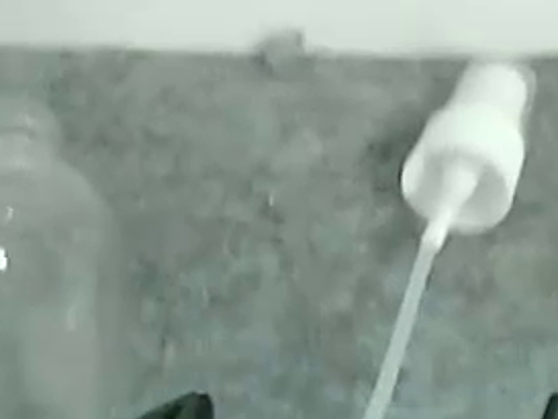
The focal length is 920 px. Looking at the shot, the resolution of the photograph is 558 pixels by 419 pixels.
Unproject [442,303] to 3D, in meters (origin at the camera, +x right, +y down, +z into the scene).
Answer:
(0.034, 0.020, 0.192)

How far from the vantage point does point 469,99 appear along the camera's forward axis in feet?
0.712

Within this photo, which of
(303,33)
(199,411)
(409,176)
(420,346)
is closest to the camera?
(199,411)

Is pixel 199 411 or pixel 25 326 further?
pixel 25 326

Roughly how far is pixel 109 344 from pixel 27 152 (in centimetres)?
5.8

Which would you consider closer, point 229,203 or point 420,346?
point 420,346

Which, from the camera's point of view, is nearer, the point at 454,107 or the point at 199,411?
the point at 199,411

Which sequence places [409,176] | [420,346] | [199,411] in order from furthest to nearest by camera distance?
[409,176] > [420,346] > [199,411]

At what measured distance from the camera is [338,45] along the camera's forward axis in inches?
9.38

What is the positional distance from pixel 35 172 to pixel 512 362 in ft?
0.378

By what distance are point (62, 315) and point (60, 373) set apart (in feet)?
0.044

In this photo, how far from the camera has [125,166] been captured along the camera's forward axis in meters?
0.216

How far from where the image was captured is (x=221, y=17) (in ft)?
0.765

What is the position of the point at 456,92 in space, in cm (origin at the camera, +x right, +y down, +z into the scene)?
(4.3, -2.8, 22.5)

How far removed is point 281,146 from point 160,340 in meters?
0.058

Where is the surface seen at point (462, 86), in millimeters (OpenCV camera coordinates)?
(45, -30, 227)

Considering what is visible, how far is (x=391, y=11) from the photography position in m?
0.229

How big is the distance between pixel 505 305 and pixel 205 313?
0.206 ft

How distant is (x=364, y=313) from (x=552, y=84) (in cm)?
8.2

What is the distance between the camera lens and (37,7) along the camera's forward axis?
234mm

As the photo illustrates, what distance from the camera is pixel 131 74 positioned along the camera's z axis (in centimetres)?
23.4

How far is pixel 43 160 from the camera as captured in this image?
218mm

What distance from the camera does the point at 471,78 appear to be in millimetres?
228
